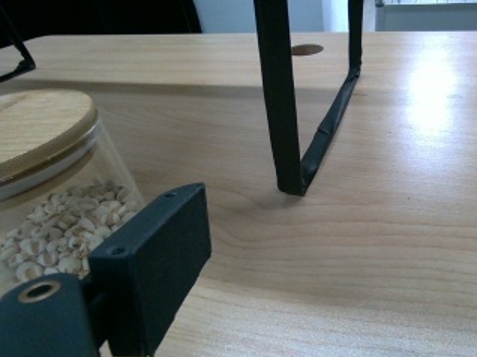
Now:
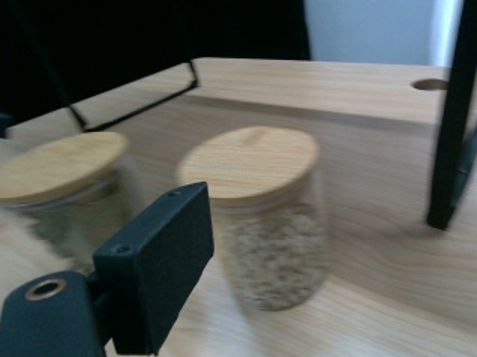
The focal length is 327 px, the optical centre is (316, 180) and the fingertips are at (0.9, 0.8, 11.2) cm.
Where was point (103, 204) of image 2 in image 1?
out of view
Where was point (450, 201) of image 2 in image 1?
[308, 164]
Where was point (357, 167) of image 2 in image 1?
[215, 140]
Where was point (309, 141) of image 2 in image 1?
[86, 103]
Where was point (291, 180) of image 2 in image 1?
[35, 150]
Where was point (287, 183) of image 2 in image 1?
[23, 156]
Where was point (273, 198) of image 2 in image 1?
[17, 176]
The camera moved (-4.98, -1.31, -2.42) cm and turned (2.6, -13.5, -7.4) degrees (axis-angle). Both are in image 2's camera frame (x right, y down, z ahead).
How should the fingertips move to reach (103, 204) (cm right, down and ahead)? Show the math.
In image 1: out of view, so can't triangulate
Depth ≈ 17.0 cm
Right of the camera = (x − centre x) × depth / focal length = (103 − 316) × 17.0 / 327 = -11.1 cm
Down from the camera = (y − centre y) × depth / focal length = (204 − 180) × 17.0 / 327 = 1.2 cm
From the fingertips = (right, down, depth) − fingertips = (-11.1, 1.2, 17.0) − (0.9, 0.8, 11.2) = (-12.0, 0.4, 5.8) cm
Between the fingers? no
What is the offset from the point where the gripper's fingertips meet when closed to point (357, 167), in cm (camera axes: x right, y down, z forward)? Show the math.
In image 1: (215, 140)
Lens distortion: small
Without the rotation = (215, 140) rotated by (-2.6, 13.5, 7.4) degrees = (300, 149)
Parallax in x = 300 − 357 = -57 px
Pixels from centre = 300 − 316 = -16 px
Depth = (focal length × move right − pixels from centre × move ahead) / parallax = (327 × (-4.98) − (-16) × (-2.42)) / (-57) = (-1628.46 − 38.72) / (-57) = -1667.18 / (-57) = 29.2 cm
Right of the camera = (x − centre x) × depth / focal length = (357 − 316) × 29.2 / 327 = 3.7 cm
Down from the camera = (y − centre y) × depth / focal length = (167 − 180) × 29.2 / 327 = -1.2 cm
From the fingertips = (right, down, depth) − fingertips = (3.7, -1.2, 29.2) − (0.9, 0.8, 11.2) = (2.8, -2.0, 18.0) cm
Between the fingers? no
